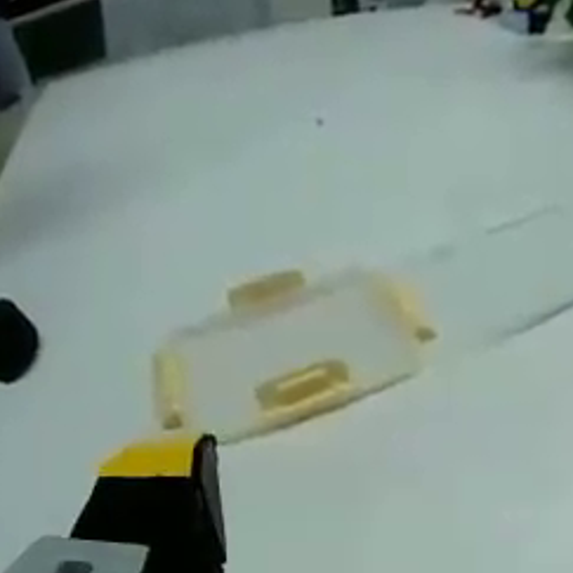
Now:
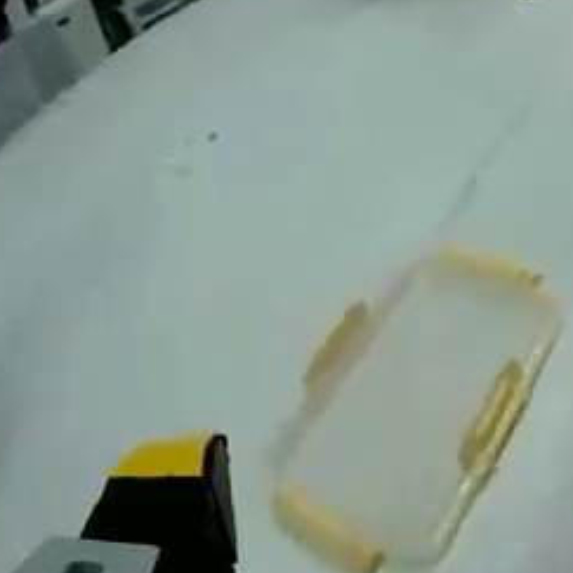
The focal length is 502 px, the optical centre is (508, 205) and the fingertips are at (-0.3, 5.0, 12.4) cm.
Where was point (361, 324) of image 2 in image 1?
[295, 288]
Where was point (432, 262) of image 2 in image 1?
[372, 282]
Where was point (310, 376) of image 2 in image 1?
[234, 294]
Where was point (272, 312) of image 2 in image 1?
[258, 252]
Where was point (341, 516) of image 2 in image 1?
[182, 386]
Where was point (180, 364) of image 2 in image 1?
[184, 251]
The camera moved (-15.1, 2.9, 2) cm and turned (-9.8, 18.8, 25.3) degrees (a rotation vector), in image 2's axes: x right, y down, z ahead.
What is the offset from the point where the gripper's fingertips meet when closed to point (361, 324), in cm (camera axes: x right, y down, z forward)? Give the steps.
Match in image 1: (295, 288)
Lens distortion: noticeable, but triangulation still works here
With the camera's turn undone = (295, 288) rotated by (9.8, -18.8, -25.3) degrees = (130, 349)
Disparity in x = 130 - 361 = -231 px
Pixels from centre = 130 - 508 = -378 px
Depth = (focal length · move right - pixels from centre · move ahead) / disparity = (502 · (-15.1) - (-378) · 2) / (-231) = (-7580.2 - (-756)) / (-231) = -6824.2 / (-231) = 29.5 cm
Right of the camera ≈ -9.1 cm
Down from the camera ≈ 7.4 cm
From the fingertips = (right, down, depth) - fingertips = (-9.1, 7.4, 29.5) - (-0.3, 5.0, 12.4) = (-8.8, 2.4, 17.1) cm
Would the fingertips close on that exact spot? no
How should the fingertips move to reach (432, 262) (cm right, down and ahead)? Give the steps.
Match in image 1: (372, 282)
Lens distortion: small
With the camera's turn undone = (372, 282) rotated by (9.8, -18.8, -25.3) degrees = (217, 298)
Disparity in x = 217 - 432 = -215 px
Pixels from centre = 217 - 508 = -291 px
Depth = (focal length · move right - pixels from centre · move ahead) / disparity = (502 · (-15.1) - (-291) · 2) / (-215) = (-7580.2 - (-582)) / (-215) = -6998.2 / (-215) = 32.5 cm
Right of the camera = (x - centre x) · depth / focal length = (432 - 508) · 32.5 / 502 = -4.9 cm
Down from the camera = (y - centre y) · depth / focal length = (262 - 205) · 32.5 / 502 = 3.7 cm
From the fingertips = (right, down, depth) - fingertips = (-4.9, 3.7, 32.5) - (-0.3, 5.0, 12.4) = (-4.6, -1.3, 20.1) cm
Would the fingertips close on that exact spot? no
